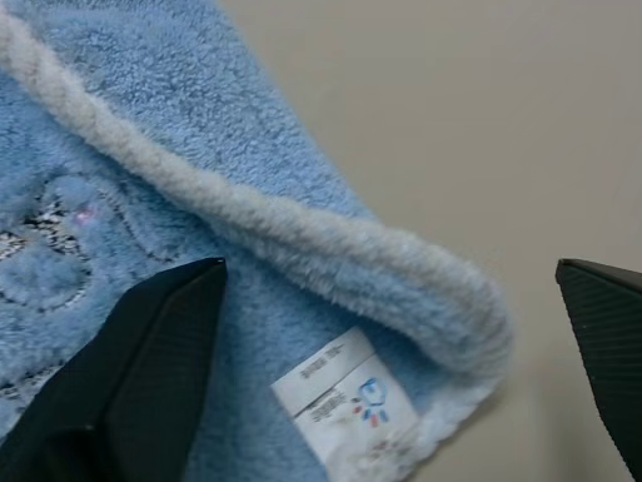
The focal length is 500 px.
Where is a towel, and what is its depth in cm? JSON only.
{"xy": [124, 147], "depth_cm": 9.7}
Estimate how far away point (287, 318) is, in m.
0.103
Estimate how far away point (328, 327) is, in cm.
10.5
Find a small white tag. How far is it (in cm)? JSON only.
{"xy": [352, 412], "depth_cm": 10.2}
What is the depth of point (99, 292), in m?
0.094
